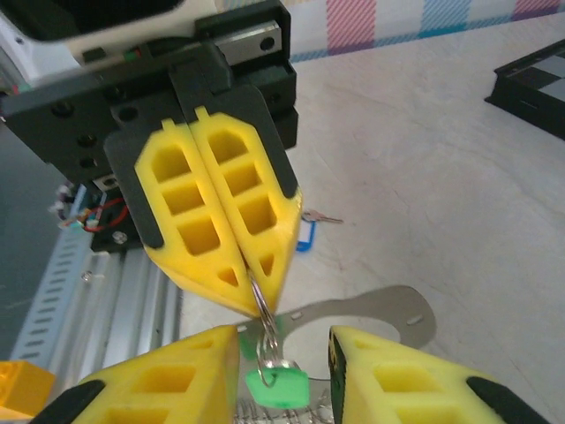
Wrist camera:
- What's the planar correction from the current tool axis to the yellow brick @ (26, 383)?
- 19.1 cm to the left; 15.7 cm down
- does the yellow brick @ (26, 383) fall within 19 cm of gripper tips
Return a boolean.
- False
